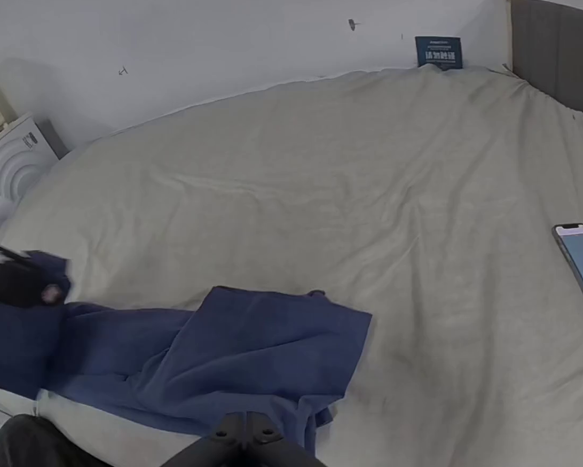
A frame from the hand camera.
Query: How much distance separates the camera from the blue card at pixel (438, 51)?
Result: 0.944 m
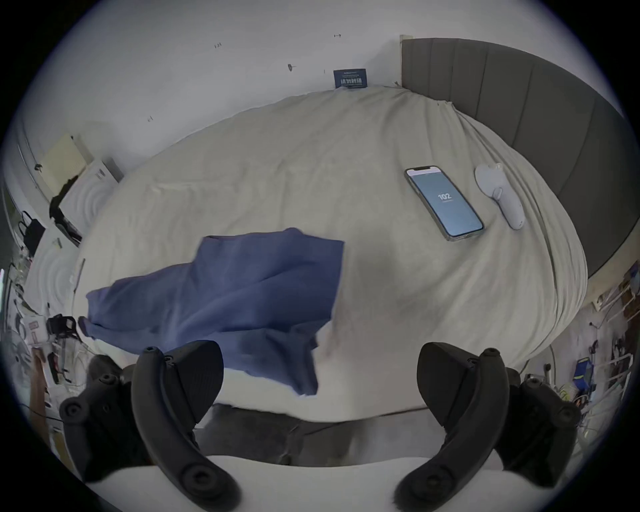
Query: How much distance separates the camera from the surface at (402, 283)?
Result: 0.190 m
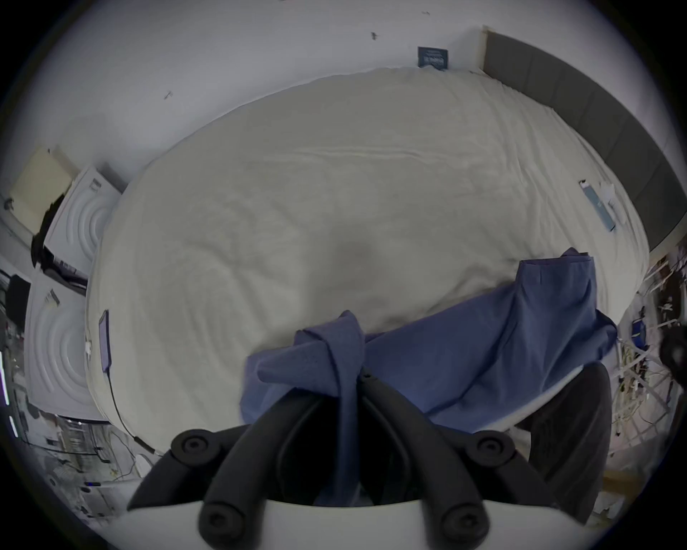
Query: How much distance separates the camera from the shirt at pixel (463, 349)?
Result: 0.139 m
